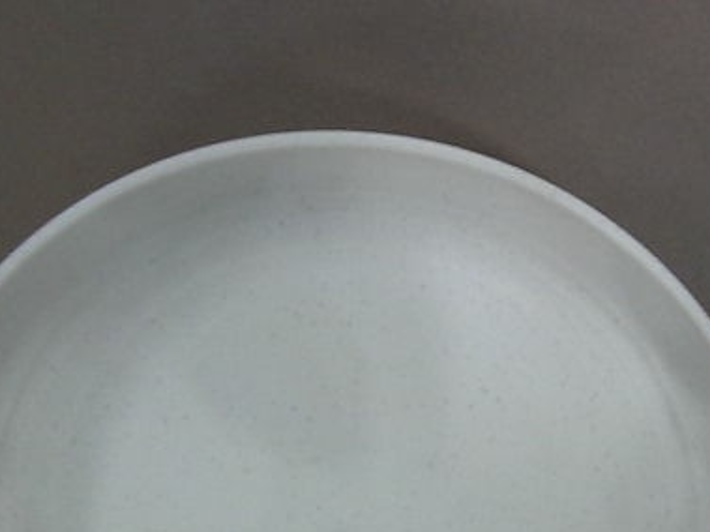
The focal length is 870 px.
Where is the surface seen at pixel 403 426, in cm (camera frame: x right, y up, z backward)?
(1.2, -3.9, -21.0)

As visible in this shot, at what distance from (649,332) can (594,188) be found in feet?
0.119

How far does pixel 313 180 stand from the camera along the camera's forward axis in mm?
187

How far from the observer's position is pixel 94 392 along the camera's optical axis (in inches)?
8.42

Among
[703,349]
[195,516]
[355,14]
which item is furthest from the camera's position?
[195,516]

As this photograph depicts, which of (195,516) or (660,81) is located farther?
(195,516)

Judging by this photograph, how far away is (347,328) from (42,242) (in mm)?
69

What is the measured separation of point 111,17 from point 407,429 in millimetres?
118

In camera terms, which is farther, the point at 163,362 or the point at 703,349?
the point at 163,362

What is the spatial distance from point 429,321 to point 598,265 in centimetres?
4.3

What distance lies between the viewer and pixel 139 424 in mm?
216

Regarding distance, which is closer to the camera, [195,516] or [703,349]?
[703,349]

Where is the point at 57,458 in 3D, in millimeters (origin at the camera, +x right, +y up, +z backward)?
(-72, -47, -217)

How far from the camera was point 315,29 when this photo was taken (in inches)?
7.87

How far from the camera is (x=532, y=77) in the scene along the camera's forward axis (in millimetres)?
197

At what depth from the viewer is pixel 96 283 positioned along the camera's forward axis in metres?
0.199

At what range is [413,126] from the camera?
201 mm

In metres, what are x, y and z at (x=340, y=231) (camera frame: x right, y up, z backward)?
(-0.003, 0.008, -0.201)

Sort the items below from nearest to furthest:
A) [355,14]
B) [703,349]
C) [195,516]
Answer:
1. [703,349]
2. [355,14]
3. [195,516]

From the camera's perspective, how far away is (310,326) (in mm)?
208

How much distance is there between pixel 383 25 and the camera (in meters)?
0.198

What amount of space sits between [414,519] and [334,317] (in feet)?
0.181

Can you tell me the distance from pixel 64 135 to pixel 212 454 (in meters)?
0.083
